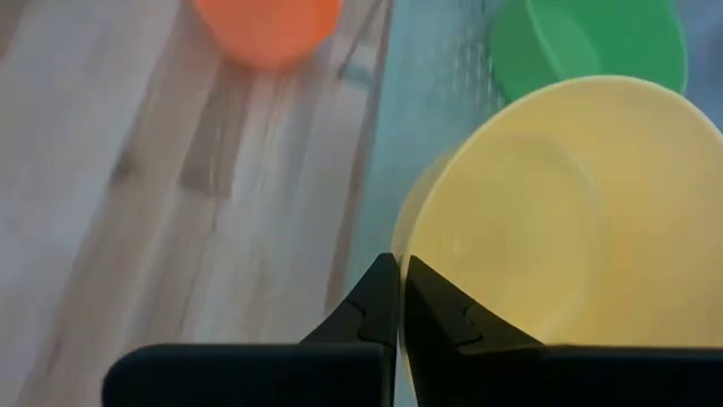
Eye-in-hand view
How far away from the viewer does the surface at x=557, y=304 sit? That's 154 millimeters.
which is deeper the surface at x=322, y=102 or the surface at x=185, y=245 The surface at x=322, y=102 is farther.
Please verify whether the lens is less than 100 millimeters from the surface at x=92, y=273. Nope
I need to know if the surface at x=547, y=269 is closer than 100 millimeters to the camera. Nope
